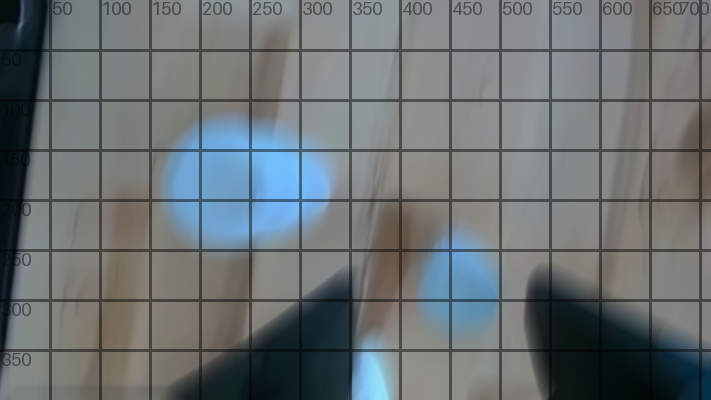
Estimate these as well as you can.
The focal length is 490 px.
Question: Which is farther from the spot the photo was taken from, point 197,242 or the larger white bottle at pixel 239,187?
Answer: That's point 197,242.

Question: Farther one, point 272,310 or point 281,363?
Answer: I think point 272,310.

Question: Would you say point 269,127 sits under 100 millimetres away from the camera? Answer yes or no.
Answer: no

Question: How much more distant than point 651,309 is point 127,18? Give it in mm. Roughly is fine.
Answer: Just about 27 millimetres.

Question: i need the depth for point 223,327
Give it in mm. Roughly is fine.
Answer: Approximately 189 millimetres.

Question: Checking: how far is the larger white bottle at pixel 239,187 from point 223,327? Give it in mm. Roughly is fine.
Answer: Around 88 millimetres.

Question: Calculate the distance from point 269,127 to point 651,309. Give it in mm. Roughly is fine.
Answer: Around 155 millimetres, point to point.

